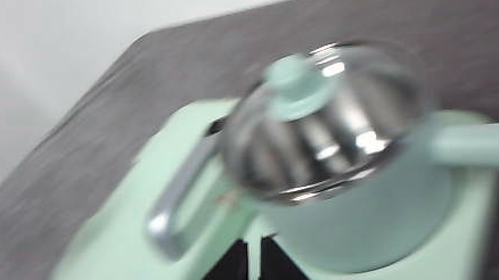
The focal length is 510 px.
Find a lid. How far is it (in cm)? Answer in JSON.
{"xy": [327, 112], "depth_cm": 34.2}
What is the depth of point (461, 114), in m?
0.42
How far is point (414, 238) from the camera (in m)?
0.34
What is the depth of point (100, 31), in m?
1.23
